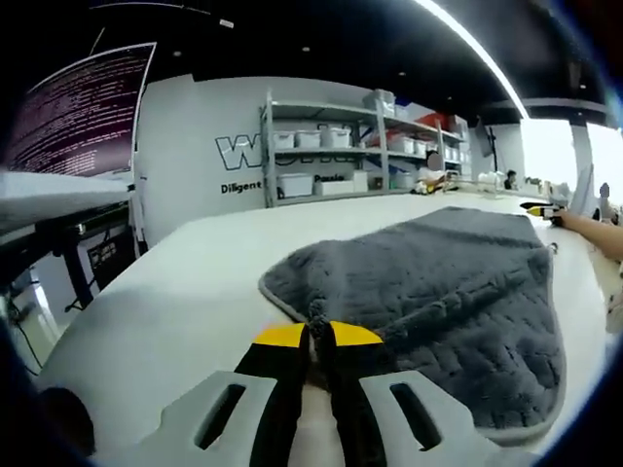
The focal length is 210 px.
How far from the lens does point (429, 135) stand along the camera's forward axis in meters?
3.392

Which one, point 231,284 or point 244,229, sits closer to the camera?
point 231,284

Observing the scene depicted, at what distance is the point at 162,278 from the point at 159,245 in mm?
287

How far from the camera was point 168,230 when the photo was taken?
6.923 ft

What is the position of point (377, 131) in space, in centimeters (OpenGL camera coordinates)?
(100.9, 166.2, -300.3)

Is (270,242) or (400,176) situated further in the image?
(400,176)

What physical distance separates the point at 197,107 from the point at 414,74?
10.991 feet

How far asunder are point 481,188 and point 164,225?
10.342 feet

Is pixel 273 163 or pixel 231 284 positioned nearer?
pixel 231 284

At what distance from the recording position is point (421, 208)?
0.658 meters

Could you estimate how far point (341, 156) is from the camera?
9.740 feet

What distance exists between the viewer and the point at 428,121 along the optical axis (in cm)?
370.3

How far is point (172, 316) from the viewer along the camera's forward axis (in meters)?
0.155

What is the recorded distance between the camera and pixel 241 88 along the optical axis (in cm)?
221.9

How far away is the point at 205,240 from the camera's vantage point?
456 millimetres

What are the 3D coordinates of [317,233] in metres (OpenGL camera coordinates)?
(0.004, -0.002, -0.424)

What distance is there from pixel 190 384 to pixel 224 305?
0.102 meters

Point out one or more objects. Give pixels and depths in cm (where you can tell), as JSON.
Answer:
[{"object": "white bench", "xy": [185, 292], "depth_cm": 20.6}, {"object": "grey towel", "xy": [438, 292]}]
